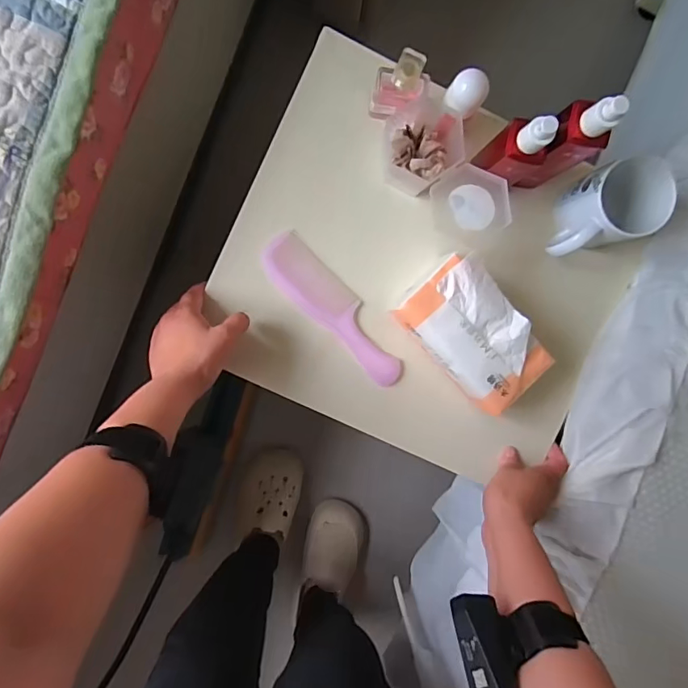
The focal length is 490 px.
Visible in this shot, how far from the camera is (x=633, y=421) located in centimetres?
56.6

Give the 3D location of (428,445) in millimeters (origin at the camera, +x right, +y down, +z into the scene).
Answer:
(101, 122, 593)

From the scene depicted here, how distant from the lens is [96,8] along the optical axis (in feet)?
1.35

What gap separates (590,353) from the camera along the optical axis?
59.1cm

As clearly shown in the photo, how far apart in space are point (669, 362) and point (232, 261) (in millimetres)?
513

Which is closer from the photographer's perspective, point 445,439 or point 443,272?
point 443,272

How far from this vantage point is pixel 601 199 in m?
0.49

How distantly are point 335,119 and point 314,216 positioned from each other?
108 mm

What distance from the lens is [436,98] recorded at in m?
0.51

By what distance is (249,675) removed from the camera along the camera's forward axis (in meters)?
0.62

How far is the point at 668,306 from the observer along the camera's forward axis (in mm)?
571

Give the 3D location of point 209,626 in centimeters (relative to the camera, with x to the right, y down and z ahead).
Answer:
(-16.7, 35.0, 61.2)

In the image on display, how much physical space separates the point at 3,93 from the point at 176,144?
458 mm

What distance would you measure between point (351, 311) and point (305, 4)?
751mm

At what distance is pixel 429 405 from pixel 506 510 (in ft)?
0.48

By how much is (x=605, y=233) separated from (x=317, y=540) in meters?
0.77

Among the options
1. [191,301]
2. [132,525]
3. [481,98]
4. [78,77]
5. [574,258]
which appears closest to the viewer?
[132,525]

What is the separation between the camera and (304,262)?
1.846 feet

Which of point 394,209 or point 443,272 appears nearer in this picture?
point 443,272

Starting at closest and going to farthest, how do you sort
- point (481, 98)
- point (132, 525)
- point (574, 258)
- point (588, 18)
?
point (132, 525)
point (481, 98)
point (574, 258)
point (588, 18)

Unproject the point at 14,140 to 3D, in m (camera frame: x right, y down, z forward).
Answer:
(-0.281, -0.173, 0.420)

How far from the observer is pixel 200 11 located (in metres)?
0.78
